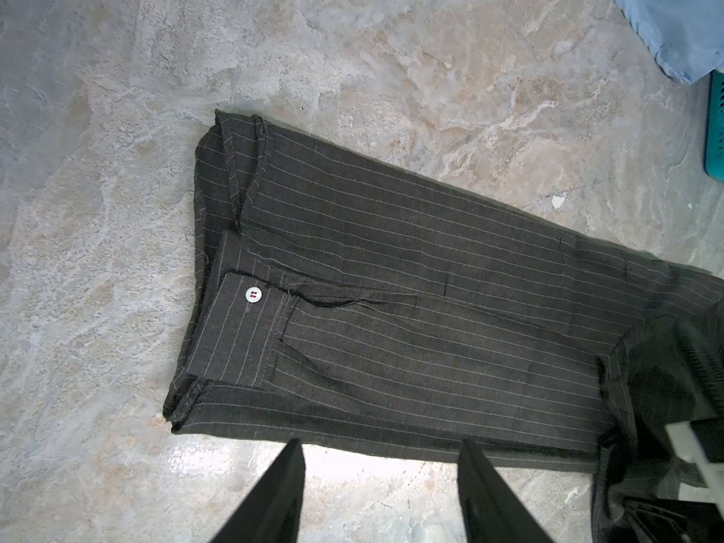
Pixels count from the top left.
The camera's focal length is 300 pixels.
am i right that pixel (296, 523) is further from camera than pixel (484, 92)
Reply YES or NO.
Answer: NO
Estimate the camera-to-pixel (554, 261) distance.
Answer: 31.8 centimeters
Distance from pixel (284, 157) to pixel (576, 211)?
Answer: 34.0 centimeters
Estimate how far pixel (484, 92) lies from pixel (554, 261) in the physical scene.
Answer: 19.0 centimeters
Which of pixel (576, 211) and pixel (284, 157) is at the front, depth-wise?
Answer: pixel (284, 157)
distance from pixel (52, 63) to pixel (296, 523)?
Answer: 32.7 centimeters
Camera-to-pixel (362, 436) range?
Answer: 26.1 centimeters
